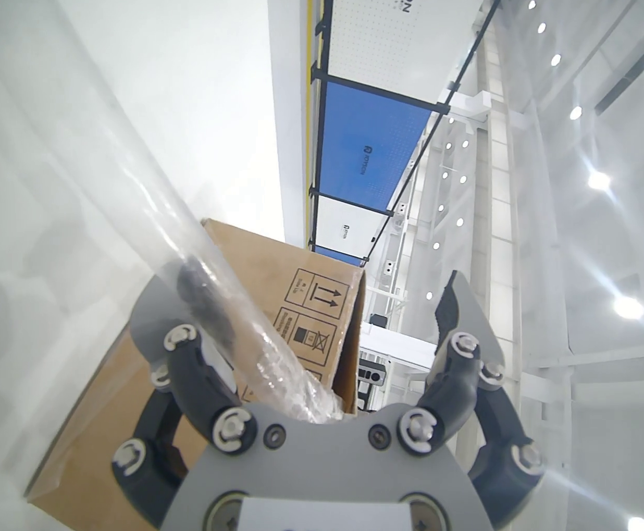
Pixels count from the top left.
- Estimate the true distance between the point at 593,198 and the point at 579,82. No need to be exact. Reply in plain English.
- Roughly 2.5 m in a straight line.
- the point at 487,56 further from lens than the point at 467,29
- yes
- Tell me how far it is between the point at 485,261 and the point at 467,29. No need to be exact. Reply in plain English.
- approx 5.5 m
